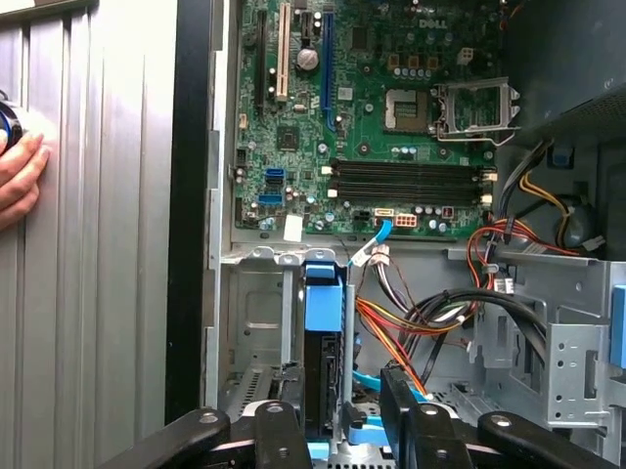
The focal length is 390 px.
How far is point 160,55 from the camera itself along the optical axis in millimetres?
376

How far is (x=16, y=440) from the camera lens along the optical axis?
1.229 feet

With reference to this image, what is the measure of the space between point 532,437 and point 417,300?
286 millimetres

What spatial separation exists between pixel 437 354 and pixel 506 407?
0.071 metres

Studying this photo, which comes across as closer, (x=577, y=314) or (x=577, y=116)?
(x=577, y=314)

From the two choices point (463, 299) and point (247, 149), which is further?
point (247, 149)

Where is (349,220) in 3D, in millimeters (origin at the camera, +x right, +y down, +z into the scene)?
(34, -18, 363)

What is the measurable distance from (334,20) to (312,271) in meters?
0.267

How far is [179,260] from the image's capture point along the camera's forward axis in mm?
204

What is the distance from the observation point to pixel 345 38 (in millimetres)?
362

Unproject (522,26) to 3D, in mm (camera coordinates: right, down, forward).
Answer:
(185, -187, 337)

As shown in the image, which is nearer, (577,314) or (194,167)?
(194,167)

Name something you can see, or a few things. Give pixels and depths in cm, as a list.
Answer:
- grey metal disk [323, 365]: 22.7 cm

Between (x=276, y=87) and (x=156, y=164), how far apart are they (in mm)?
139

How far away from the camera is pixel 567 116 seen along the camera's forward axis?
28.6 cm

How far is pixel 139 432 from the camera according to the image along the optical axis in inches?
14.91

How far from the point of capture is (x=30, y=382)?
37.5 centimetres

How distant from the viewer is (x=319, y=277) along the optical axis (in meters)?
0.225
